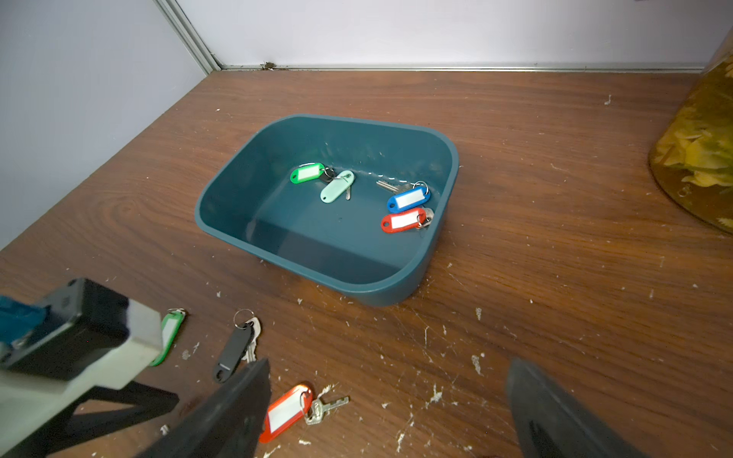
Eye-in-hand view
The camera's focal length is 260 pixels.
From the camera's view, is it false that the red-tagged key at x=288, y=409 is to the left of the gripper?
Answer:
No
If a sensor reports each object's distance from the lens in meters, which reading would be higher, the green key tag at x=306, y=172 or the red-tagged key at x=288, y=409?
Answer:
The green key tag
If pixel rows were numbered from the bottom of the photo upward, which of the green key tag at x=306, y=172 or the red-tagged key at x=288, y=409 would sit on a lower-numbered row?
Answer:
The red-tagged key
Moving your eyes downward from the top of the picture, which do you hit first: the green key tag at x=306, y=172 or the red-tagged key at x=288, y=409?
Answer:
The green key tag
